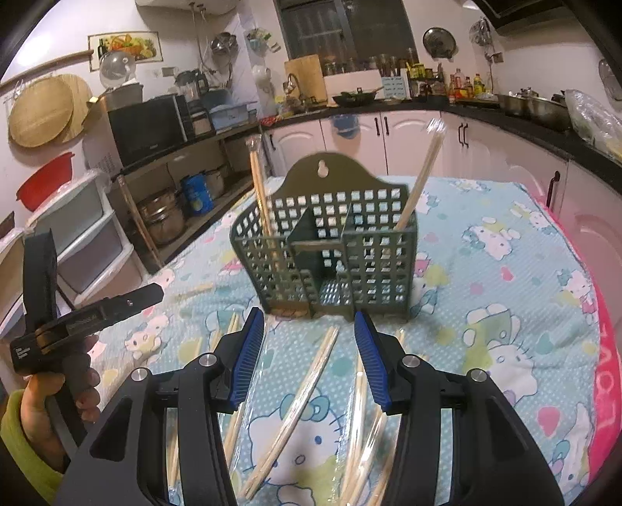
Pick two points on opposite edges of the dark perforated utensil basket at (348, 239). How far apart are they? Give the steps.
Physical size ≈ 17.5 cm
Edge pixels: (317, 312), (330, 153)
Size in pixels = √((330 − 317)² + (312 − 153)²) = 160 px
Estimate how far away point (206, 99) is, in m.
1.05
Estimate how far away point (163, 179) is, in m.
1.20
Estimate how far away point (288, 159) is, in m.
1.66
